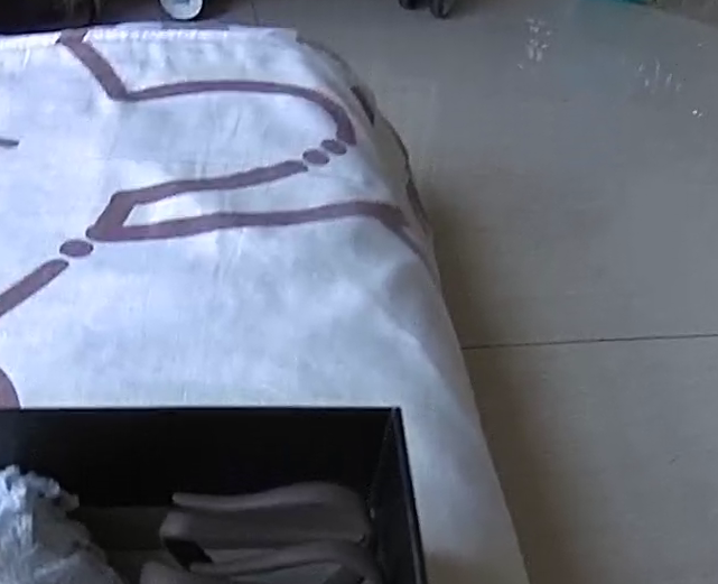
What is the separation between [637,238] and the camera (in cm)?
65.8

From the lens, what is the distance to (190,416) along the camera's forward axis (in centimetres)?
20.2

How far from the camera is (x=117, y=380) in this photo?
0.944ft

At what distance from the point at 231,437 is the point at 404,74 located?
2.139 feet

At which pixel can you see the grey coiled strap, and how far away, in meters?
[269,567], 0.193 meters

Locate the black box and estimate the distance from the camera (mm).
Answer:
(403, 500), 191 mm

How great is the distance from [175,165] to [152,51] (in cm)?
11.0

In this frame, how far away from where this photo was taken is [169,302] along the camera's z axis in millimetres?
317

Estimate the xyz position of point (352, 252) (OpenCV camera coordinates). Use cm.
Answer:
(-0.3, -1.6, 34.8)

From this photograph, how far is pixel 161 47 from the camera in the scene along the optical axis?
45.4 centimetres

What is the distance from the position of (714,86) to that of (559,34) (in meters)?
0.18

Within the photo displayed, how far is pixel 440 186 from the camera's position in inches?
26.70

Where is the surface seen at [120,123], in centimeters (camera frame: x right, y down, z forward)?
(-11.7, -8.8, 40.4)

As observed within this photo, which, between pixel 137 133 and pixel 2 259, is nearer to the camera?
pixel 2 259

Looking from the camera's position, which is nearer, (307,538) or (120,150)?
(307,538)

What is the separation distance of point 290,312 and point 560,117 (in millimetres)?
537

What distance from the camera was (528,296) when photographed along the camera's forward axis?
595 mm

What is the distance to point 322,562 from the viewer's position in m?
0.19

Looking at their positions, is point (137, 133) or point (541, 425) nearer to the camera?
point (137, 133)
